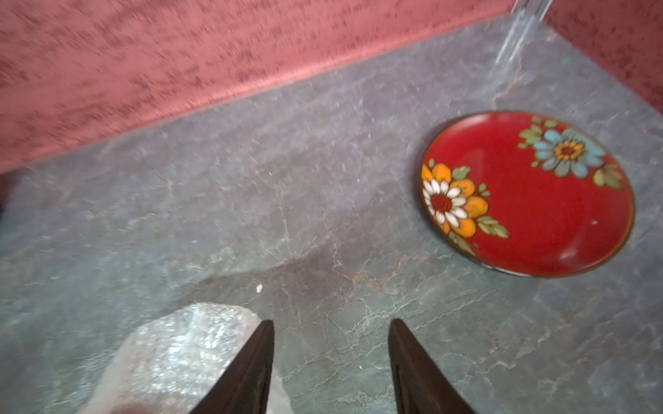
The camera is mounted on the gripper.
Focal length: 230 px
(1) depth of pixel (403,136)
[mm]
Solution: 285
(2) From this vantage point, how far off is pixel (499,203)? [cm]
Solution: 21.6
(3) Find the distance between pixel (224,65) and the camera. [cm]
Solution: 35.5
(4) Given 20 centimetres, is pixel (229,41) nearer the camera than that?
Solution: no
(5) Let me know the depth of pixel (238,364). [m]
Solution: 0.070
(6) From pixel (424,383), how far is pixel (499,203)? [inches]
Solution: 8.2
